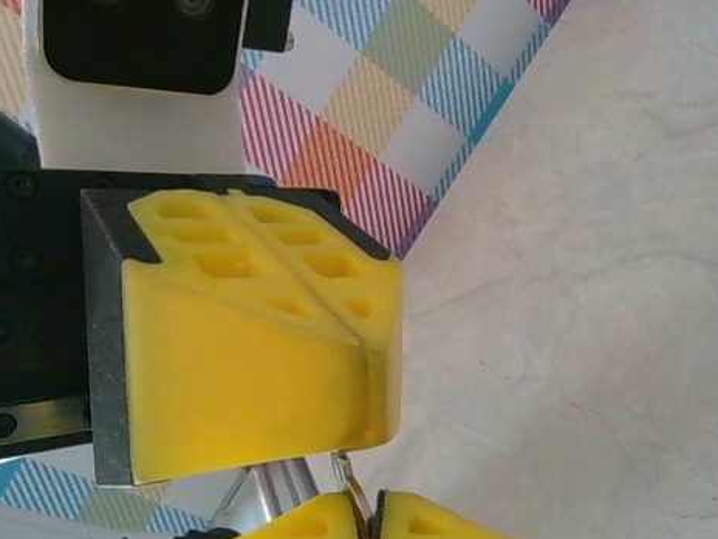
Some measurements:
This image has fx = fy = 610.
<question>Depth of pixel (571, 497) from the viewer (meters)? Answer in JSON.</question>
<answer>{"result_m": 0.375}</answer>
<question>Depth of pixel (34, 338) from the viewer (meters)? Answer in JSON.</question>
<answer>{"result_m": 0.131}</answer>
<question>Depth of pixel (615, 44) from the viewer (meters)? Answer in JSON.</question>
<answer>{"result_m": 0.589}</answer>
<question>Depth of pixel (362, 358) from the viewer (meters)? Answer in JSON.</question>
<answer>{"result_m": 0.080}</answer>
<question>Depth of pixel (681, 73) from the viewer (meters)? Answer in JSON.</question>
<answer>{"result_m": 0.491}</answer>
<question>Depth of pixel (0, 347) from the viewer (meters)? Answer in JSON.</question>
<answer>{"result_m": 0.128}</answer>
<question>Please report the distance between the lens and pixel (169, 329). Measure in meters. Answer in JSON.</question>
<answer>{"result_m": 0.084}</answer>
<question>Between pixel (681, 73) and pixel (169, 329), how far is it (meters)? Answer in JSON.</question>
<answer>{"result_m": 0.523}</answer>
